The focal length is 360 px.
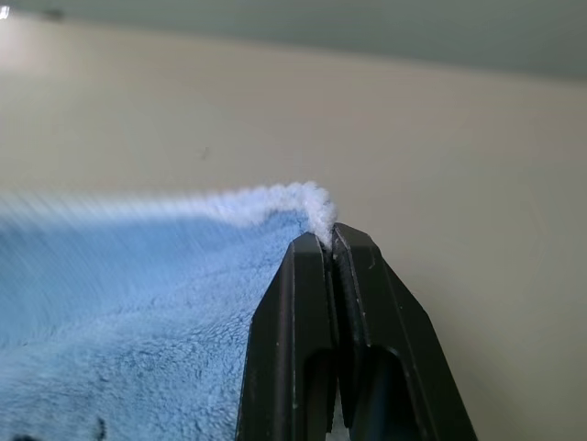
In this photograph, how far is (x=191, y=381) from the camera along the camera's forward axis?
0.289ft

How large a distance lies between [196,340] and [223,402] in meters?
0.020

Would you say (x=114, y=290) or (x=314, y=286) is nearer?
(x=314, y=286)

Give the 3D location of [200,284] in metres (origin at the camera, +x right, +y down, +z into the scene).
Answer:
(-0.027, 0.019, 0.110)

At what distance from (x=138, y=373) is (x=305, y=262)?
0.185 feet

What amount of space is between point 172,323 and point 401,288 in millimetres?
67

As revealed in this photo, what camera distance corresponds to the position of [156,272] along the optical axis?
0.373ft

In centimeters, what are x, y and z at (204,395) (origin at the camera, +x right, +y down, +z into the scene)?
(-2.0, 4.1, 8.4)

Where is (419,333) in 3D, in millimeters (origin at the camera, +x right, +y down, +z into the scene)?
(22, 19, 61)

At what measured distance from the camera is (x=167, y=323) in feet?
0.339

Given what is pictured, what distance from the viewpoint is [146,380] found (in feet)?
0.300

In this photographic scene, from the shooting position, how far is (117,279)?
0.115 meters

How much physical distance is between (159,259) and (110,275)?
0.017 meters

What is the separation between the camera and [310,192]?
10.9cm

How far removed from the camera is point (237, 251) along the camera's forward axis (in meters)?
0.113

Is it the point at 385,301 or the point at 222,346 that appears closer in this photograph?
the point at 385,301

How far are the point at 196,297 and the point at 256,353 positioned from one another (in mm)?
52

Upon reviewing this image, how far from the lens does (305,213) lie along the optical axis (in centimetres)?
10.2

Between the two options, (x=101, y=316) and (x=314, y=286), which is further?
(x=101, y=316)

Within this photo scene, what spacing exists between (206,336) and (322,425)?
1.77 inches

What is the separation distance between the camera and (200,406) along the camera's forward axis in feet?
0.271
